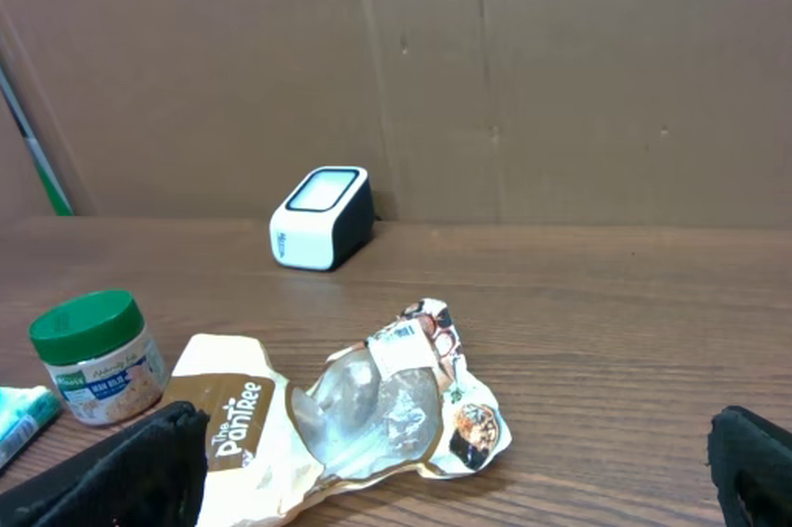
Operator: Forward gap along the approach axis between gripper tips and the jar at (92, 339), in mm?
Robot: That'd be 218 millimetres.
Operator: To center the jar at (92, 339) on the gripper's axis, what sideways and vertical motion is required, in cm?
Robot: It's 26.7 centimetres to the left and 13.5 centimetres down.
